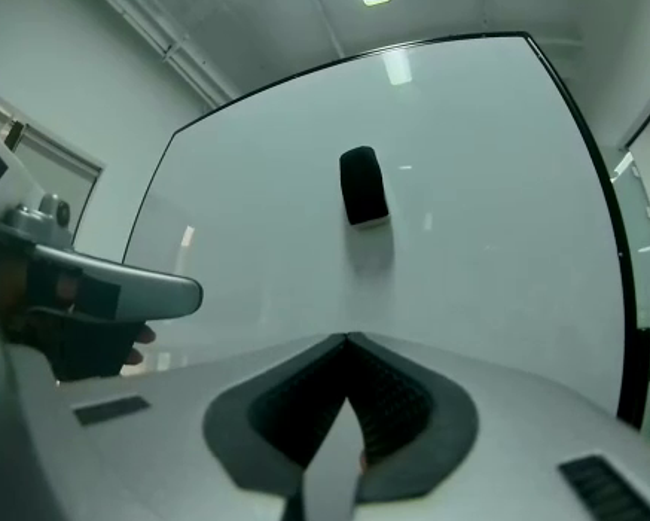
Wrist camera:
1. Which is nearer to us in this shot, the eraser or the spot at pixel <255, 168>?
The eraser
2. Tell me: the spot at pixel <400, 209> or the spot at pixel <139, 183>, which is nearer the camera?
The spot at pixel <400, 209>
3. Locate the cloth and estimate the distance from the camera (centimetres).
No cloth visible
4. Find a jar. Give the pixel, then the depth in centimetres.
Not visible
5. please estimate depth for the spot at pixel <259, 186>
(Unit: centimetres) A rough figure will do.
40 centimetres
